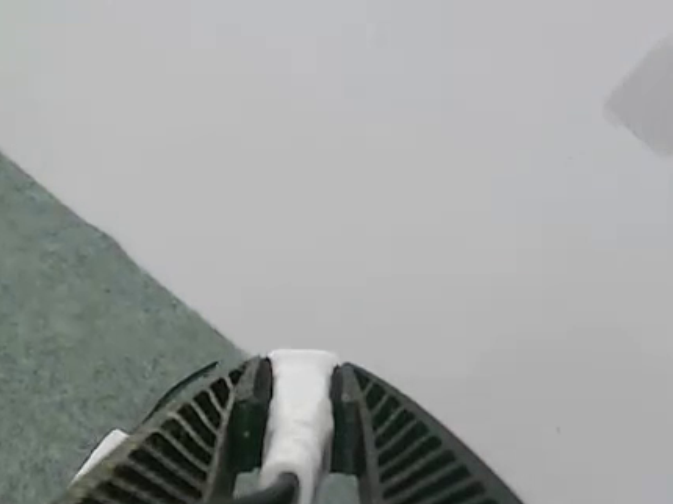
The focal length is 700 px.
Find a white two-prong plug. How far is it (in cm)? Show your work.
Pixel: (299, 421)
Edges: (266, 433), (331, 439)
Size in pixels = √((331 - 266)² + (439 - 433)²) = 65 px
True size ≈ 1.1 cm
Distance from the camera = focal length · true size / size in pixels = 700 · 1.1 / 65 = 11.8 cm
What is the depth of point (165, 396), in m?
0.518
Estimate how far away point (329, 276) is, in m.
0.567
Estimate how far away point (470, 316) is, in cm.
53.5
